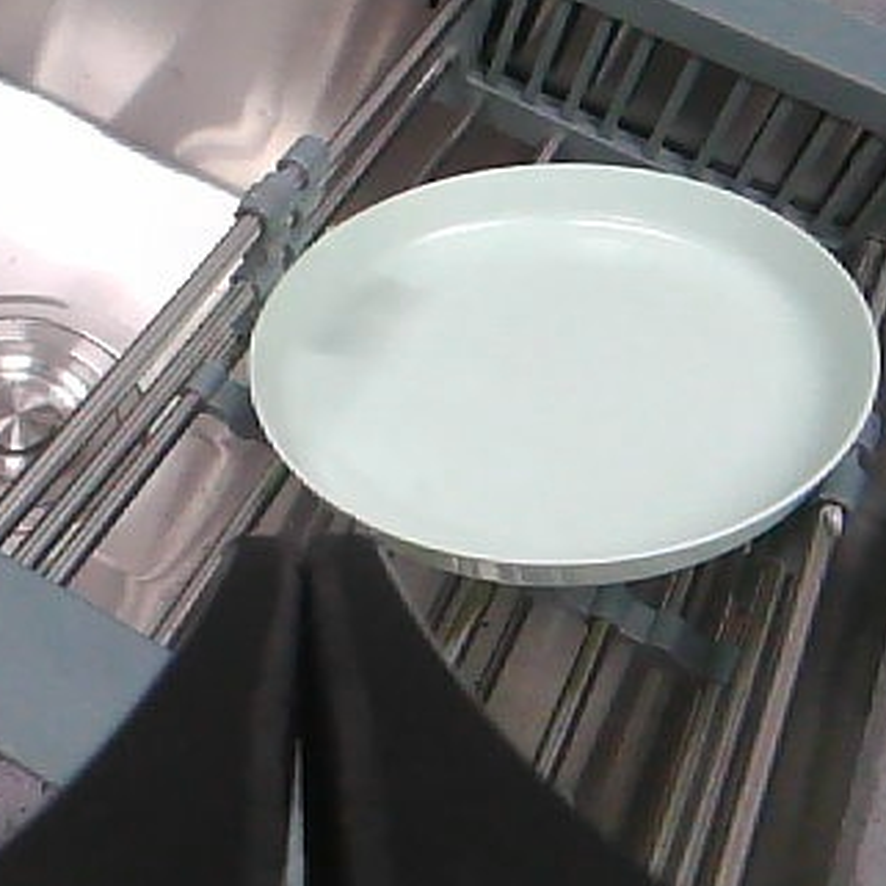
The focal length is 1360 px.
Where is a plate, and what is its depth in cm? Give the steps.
Pixel: (561, 376)
Endpoints: (252, 375), (876, 375)
Apparent span = 876 - 252 = 624 px
Actual span ~ 17.5 cm
Distance from the camera = focal length * actual span / apparent span = 1360 * 17.5 / 624 = 38.1 cm
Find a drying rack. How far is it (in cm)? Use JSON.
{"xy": [583, 40], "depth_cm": 52.2}
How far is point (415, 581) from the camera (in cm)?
39.6
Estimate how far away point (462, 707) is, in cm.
8.8
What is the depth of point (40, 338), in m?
0.60
